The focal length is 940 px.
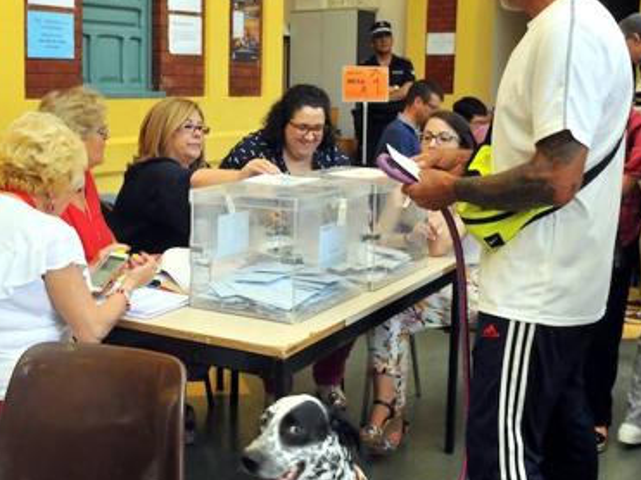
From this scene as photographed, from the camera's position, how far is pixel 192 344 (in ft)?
8.37

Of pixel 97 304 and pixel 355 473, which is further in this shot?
pixel 97 304

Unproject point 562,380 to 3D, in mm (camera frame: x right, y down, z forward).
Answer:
(578, 337, 2296)

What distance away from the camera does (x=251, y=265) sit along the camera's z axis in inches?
115

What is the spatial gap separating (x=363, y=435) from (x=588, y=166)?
1826 mm

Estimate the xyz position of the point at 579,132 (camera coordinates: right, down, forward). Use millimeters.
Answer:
(550, -230, 2034)

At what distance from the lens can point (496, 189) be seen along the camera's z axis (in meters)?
2.13

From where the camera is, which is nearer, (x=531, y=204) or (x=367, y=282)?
(x=531, y=204)

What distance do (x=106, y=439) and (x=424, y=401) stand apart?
102 inches

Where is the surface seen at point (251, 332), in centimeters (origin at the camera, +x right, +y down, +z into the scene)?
(-19, 25, 254)

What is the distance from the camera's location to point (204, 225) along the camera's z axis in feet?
9.31

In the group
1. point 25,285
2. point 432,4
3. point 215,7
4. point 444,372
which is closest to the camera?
point 25,285

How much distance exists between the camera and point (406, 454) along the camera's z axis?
3748 mm

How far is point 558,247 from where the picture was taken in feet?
7.18

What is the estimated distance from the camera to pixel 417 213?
3580mm

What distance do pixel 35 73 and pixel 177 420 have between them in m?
3.79

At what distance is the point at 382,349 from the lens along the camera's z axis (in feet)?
12.2

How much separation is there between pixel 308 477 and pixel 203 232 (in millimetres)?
1055

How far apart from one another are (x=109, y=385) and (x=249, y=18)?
5204 millimetres

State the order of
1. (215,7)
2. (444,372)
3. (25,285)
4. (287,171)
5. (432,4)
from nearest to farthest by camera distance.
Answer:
(25,285) < (287,171) < (444,372) < (215,7) < (432,4)

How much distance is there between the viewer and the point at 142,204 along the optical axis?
3.50 m

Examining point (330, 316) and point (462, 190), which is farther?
point (330, 316)

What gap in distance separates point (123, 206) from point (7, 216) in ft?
3.76
